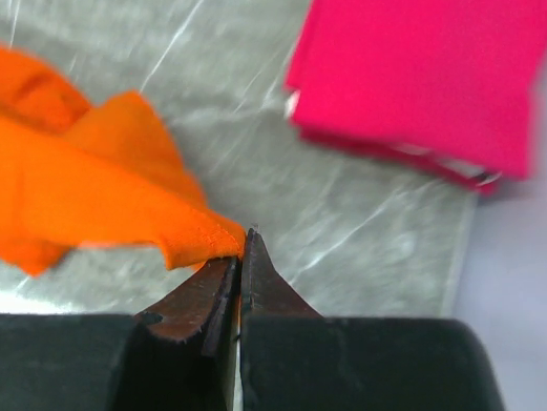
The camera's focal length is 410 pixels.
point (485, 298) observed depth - 45 cm
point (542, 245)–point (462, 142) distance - 12 cm
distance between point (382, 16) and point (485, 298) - 31 cm
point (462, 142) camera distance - 39 cm
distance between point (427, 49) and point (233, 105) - 20 cm
